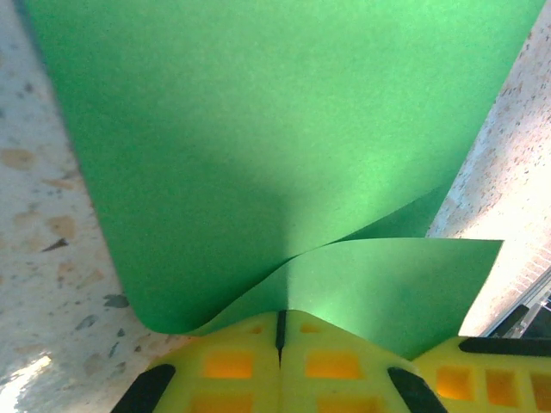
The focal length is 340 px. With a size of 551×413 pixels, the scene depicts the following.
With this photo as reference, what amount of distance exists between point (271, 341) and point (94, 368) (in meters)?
0.04

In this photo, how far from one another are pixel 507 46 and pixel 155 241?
0.11 meters

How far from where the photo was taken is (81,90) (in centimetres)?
4.1

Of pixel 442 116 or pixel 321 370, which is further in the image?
pixel 442 116

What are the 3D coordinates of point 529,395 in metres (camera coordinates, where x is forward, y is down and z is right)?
(0.090, 0.052, 0.069)

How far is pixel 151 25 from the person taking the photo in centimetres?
4.2

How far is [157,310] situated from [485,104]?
108 millimetres

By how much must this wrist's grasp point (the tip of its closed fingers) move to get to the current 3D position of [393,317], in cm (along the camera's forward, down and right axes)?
(1.4, 0.2, 3.6)

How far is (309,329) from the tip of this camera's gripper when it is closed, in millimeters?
18

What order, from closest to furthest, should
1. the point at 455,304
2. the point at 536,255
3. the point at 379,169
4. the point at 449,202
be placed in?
the point at 379,169 < the point at 455,304 < the point at 449,202 < the point at 536,255

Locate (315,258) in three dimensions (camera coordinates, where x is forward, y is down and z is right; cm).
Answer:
(8.7, 1.4, 1.0)

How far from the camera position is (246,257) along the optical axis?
72 millimetres

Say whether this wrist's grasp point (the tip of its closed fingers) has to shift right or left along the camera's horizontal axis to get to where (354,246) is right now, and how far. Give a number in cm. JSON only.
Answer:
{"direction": "right", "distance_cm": 2.1}

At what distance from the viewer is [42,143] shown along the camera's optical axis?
0.136ft

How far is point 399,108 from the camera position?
0.08m

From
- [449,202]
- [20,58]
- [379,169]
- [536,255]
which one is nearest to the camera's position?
[20,58]

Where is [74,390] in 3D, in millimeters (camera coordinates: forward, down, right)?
(63, 35, -38)

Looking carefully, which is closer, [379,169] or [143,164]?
[143,164]

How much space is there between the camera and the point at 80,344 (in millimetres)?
59

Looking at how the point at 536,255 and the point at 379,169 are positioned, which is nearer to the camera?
the point at 379,169

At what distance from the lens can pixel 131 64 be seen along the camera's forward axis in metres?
0.04

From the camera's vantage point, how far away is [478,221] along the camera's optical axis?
16.0 cm

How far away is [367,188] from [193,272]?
0.05 metres

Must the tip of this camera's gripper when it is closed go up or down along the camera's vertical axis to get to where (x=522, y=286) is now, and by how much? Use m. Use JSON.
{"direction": "down", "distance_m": 0.054}

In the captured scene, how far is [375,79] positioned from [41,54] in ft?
0.19

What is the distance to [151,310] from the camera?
65 millimetres

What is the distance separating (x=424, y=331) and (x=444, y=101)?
2.82 inches
